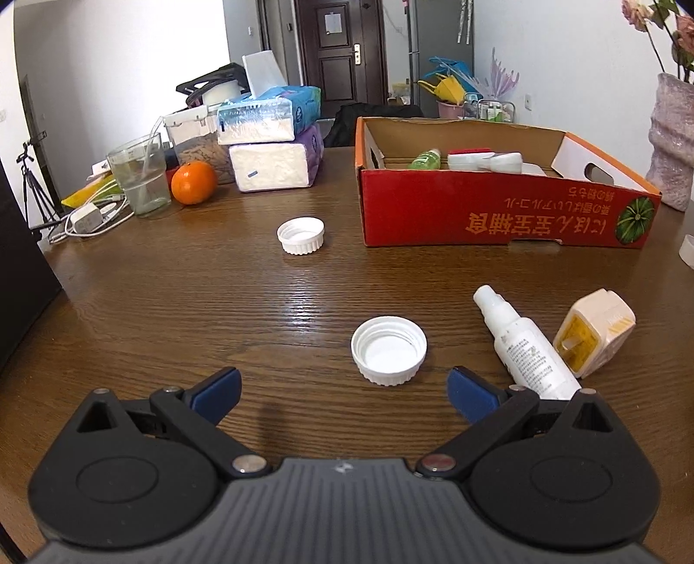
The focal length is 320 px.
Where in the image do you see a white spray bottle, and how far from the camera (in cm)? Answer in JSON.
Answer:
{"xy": [525, 345], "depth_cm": 15.2}

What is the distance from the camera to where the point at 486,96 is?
5.753ft

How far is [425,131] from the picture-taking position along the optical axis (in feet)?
1.327

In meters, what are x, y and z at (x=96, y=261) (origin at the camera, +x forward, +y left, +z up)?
(0.318, 0.312, 0.035)

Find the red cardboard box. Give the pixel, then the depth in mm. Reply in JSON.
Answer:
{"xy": [499, 208], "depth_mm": 240}

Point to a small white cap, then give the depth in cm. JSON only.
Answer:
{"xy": [302, 234], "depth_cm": 27.9}

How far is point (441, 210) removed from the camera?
0.246 meters

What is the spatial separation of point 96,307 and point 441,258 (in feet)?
1.061

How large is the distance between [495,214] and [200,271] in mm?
260

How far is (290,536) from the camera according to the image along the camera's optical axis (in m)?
0.040

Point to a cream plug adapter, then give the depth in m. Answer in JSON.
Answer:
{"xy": [594, 332], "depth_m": 0.137}

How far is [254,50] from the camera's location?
2.390 m

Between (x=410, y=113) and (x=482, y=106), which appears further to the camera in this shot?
(x=482, y=106)

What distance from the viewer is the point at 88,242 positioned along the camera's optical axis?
0.367 meters

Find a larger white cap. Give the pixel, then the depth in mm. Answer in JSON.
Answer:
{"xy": [389, 349], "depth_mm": 178}

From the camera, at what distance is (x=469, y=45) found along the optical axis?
2065 mm

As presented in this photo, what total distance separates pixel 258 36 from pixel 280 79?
3111 millimetres

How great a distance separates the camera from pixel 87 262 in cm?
31.9

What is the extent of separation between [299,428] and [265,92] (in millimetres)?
367

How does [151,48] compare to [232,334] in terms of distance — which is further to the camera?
[151,48]

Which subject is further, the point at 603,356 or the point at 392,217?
the point at 392,217

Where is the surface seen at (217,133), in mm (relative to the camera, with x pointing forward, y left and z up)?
(387, 177, 216)

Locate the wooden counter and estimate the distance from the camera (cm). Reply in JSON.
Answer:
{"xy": [174, 313], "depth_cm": 23.3}
